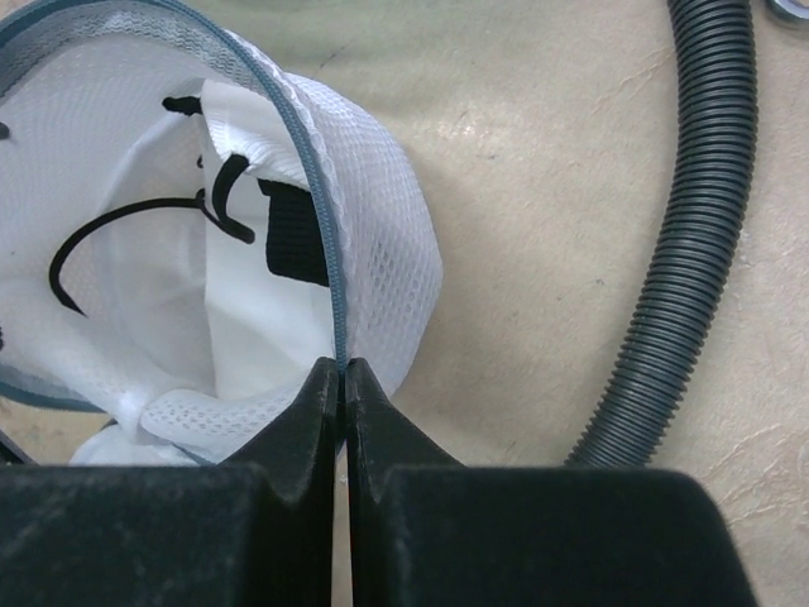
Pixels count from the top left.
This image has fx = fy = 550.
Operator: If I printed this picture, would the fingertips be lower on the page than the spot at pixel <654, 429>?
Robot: no
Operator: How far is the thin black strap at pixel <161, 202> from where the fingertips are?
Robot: around 140 millimetres
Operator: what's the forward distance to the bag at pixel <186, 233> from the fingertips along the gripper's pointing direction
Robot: around 112 millimetres
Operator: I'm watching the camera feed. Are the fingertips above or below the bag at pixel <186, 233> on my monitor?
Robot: below
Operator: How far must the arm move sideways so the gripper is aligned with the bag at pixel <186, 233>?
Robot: left: 76 millimetres
